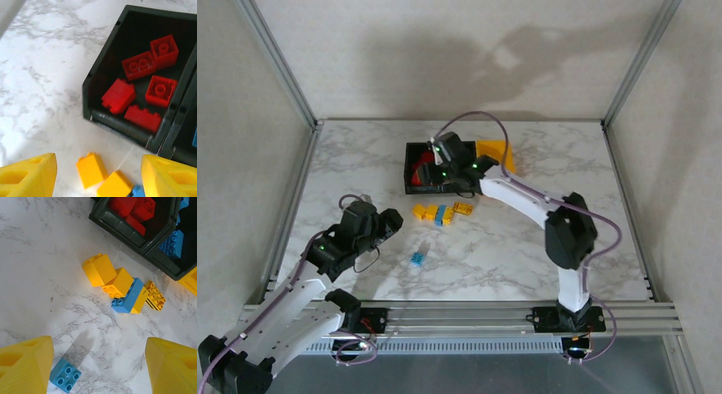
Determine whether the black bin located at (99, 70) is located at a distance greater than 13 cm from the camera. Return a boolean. True
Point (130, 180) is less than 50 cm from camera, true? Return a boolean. True
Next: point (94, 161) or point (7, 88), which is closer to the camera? Should be point (94, 161).
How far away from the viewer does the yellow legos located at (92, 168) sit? I'd estimate 23.0 cm.
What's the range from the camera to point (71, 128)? It's roughly 29.4 cm from the lens.
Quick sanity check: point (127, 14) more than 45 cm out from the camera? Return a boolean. False
